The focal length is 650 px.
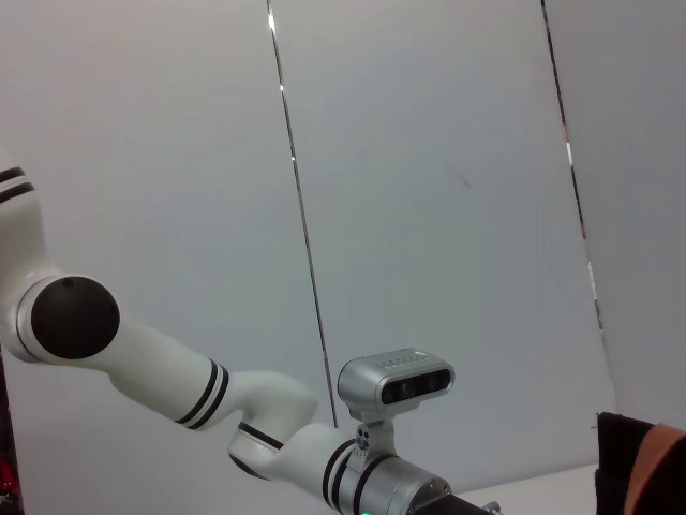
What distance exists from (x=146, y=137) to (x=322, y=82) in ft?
0.818

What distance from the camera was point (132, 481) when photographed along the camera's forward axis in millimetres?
844

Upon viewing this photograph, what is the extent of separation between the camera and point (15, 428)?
822 millimetres

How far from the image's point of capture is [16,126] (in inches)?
33.02

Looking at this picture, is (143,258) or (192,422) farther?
(143,258)

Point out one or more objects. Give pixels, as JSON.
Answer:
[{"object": "bag", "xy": [638, 472]}]

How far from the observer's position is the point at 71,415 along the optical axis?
2.735ft

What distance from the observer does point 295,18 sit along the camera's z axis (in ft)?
2.947

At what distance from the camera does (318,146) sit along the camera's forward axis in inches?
35.48

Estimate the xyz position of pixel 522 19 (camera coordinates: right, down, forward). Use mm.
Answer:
(250, -347, 950)

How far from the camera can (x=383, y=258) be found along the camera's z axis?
91.5 cm

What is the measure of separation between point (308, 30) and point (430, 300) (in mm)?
414

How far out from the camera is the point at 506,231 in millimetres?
944

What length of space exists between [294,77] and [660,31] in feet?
1.513

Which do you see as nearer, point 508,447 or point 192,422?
point 192,422

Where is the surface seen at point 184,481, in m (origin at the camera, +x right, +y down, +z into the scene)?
(-0.216, 0.290, 0.855)

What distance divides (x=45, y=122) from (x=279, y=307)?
15.13 inches
